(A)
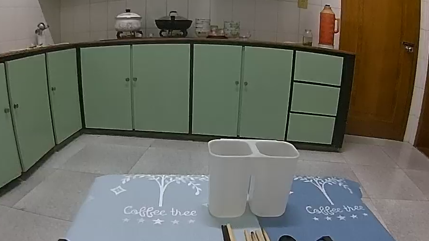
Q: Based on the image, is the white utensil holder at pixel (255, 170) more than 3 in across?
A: Yes.
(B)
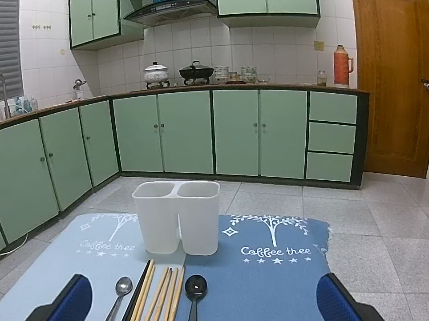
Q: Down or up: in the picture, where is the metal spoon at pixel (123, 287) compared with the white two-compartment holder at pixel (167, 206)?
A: Down.
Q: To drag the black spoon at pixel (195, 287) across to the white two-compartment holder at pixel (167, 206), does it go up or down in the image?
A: Up.
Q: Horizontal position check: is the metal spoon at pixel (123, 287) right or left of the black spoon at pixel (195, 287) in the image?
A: Left.
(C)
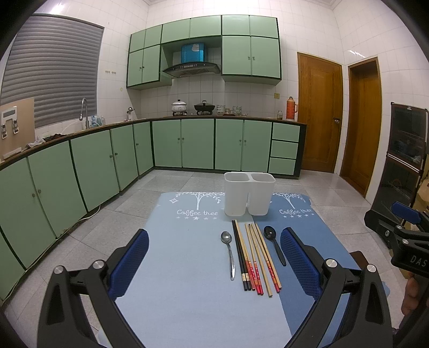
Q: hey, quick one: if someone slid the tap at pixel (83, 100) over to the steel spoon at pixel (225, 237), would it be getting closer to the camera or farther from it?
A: Closer.
